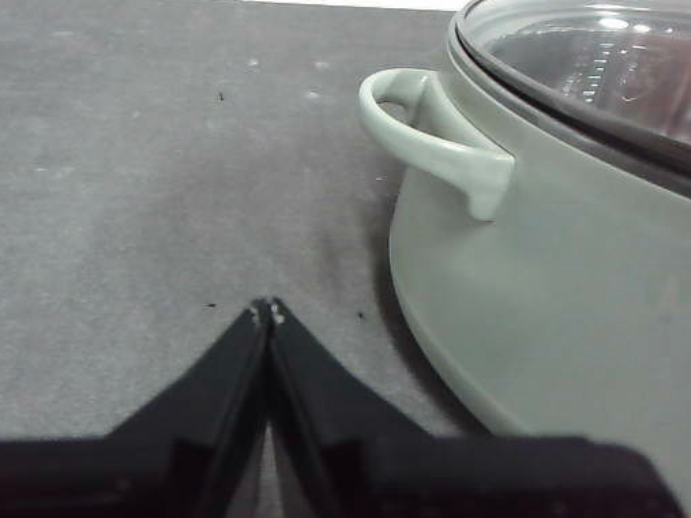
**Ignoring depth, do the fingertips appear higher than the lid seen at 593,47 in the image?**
No

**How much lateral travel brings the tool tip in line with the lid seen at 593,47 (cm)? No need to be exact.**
Right: 17 cm

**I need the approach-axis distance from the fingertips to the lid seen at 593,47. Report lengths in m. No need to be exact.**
0.21 m

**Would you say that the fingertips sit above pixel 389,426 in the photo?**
Yes

